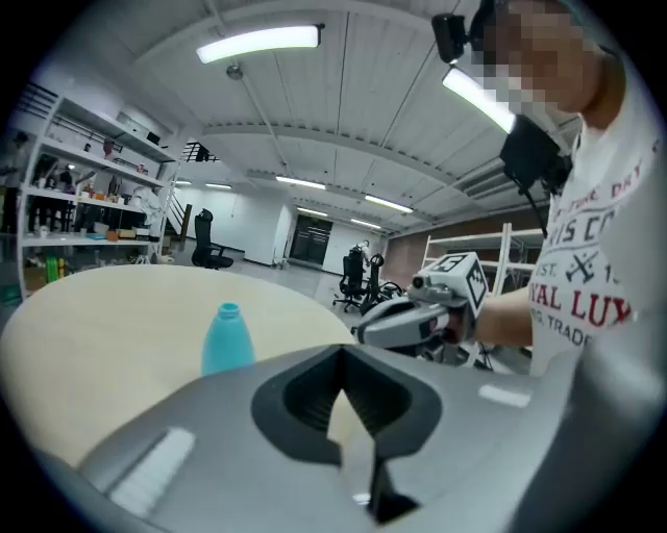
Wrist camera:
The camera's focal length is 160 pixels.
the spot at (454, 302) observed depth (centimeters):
16.4
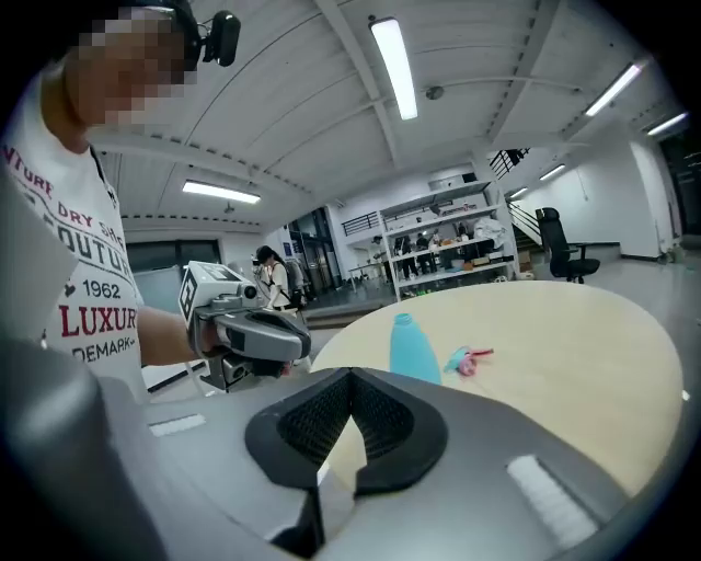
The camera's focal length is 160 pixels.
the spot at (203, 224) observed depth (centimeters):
267.8
